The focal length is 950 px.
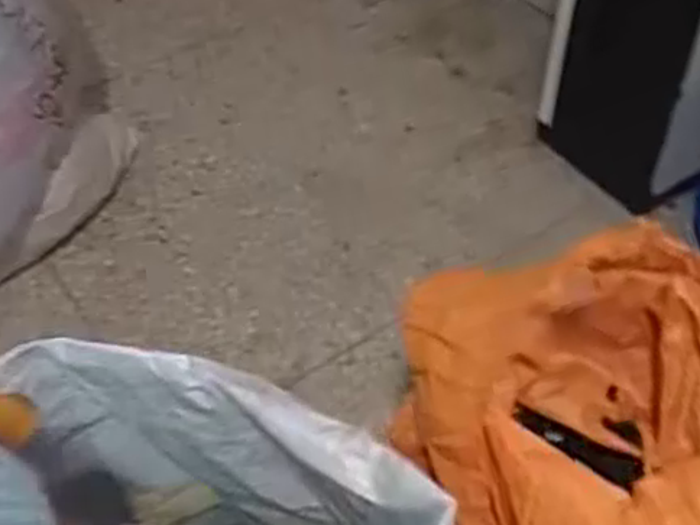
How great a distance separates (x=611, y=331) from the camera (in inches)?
35.93

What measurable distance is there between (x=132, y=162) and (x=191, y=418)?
0.872m

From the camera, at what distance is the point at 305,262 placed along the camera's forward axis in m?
1.429

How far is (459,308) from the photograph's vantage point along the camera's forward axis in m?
0.750

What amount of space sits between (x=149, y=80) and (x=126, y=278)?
1.506ft

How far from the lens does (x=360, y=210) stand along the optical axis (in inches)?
60.67

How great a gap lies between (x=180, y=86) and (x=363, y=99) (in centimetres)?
33.4

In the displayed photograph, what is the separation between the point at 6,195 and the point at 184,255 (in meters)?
0.322

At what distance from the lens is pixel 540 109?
1.599 metres

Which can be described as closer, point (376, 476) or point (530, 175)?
point (376, 476)

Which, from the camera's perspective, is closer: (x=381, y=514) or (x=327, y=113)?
(x=381, y=514)

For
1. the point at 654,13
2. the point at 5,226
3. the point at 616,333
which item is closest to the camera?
the point at 616,333

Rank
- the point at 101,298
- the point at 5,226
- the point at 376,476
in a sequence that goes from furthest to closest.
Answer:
1. the point at 101,298
2. the point at 5,226
3. the point at 376,476

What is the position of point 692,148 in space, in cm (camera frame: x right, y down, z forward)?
(47.7, -16.6, 138.5)

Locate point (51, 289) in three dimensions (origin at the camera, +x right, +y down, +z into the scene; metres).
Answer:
(-0.444, 0.041, 1.388)

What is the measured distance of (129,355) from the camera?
67.7 cm

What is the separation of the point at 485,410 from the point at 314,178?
35.26 inches

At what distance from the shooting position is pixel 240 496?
2.741 ft

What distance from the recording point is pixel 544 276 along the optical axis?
0.749 metres

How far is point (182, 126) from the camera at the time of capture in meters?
1.616

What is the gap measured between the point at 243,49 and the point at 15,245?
0.644 m

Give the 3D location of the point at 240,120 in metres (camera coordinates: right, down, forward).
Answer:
(-0.188, -0.243, 1.600)

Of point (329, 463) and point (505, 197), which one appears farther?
point (505, 197)
